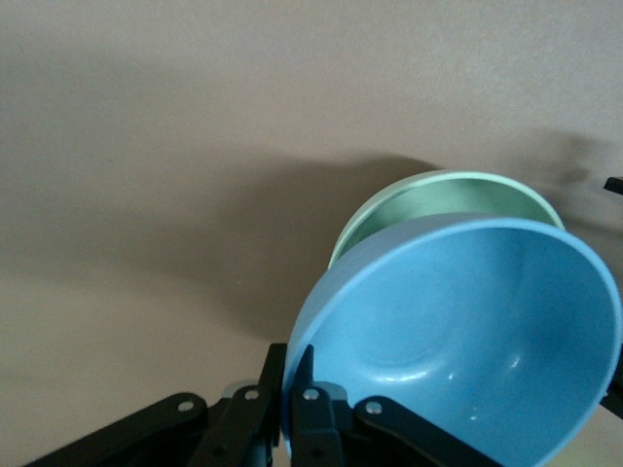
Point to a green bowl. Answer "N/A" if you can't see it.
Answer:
(428, 199)
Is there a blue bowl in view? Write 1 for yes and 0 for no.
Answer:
1
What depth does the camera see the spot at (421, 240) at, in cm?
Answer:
approximately 11.8 cm
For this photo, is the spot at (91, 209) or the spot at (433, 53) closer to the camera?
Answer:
the spot at (433, 53)
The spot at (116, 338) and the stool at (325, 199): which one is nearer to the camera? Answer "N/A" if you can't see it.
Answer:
N/A
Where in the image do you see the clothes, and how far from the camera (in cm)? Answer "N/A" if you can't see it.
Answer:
N/A
